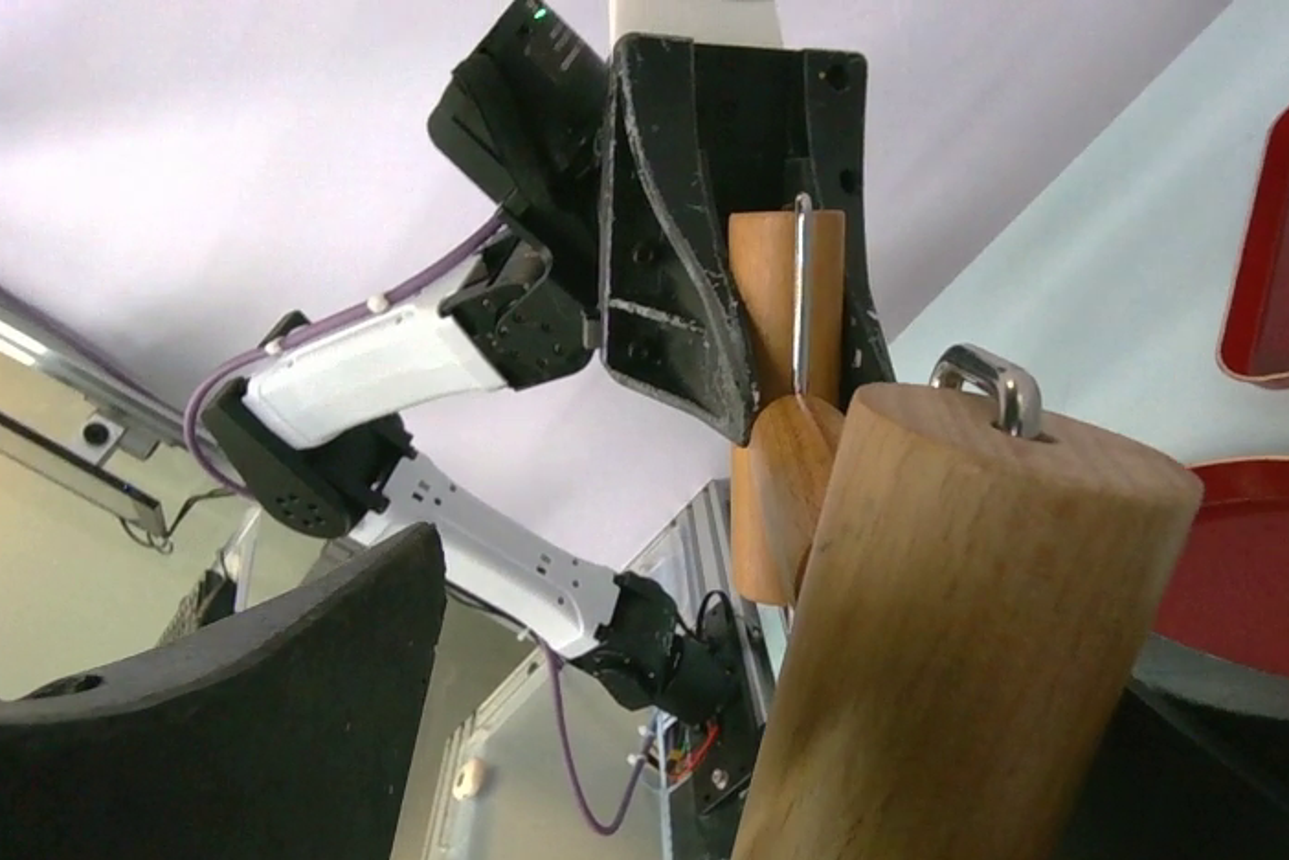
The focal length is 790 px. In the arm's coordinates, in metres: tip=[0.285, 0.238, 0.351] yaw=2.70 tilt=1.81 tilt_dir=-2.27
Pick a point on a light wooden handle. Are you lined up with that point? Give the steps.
Light wooden handle: at (996, 537)
Where the gripper would land if it went straight down: below the image
Gap right in the image: about 0.055 m
Gap up in the image: about -0.060 m (measured parallel to the ground, though from here the point appears above the landing spot)
Image right, in the arm's axes = (cos(yaw), sin(yaw)) = (cos(2.70), sin(2.70)) = (-0.904, 0.427)
Image up, in the arm's axes = (-sin(yaw), cos(yaw)) = (-0.427, -0.904)
Move = gap right * image right + gap up * image up = 0.055 * (-0.904, 0.427) + (-0.060) * (-0.427, -0.904) = (-0.024, 0.078) m
New position = tip + move = (0.285, 0.238) + (-0.024, 0.078) = (0.261, 0.316) m
Distance to move = sqrt((-0.024)^2 + 0.078^2) = 0.082 m
Lined up (within 0.02 m)? 0.082 >= 0.02, so no
